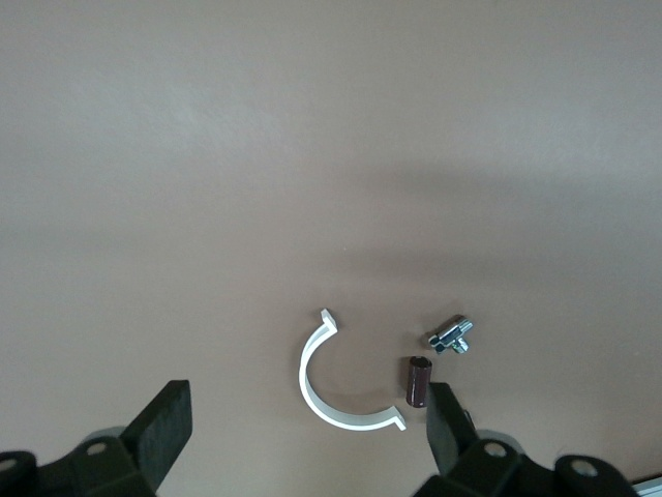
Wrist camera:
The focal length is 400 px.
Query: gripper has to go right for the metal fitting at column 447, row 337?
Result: Yes.
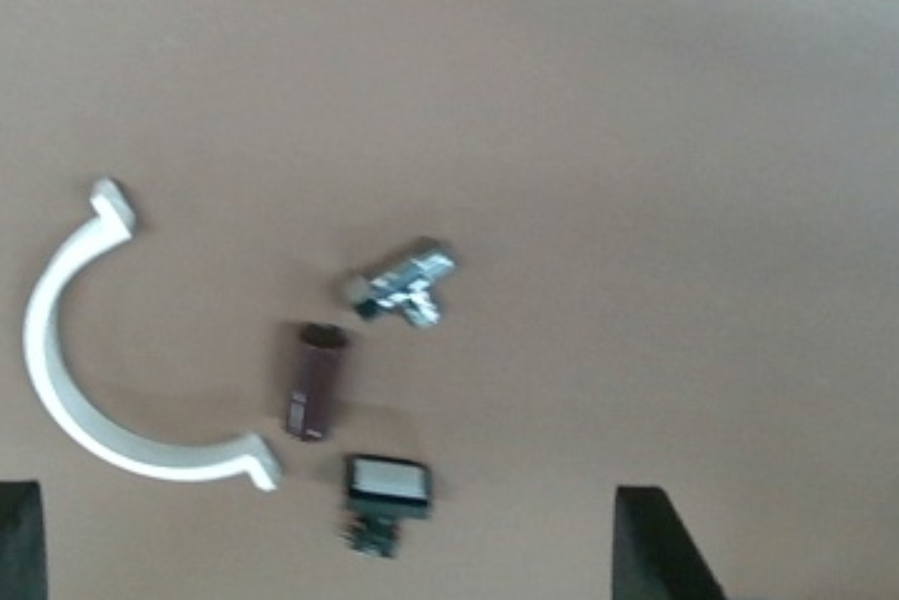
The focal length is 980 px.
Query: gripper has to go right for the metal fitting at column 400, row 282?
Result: Yes.
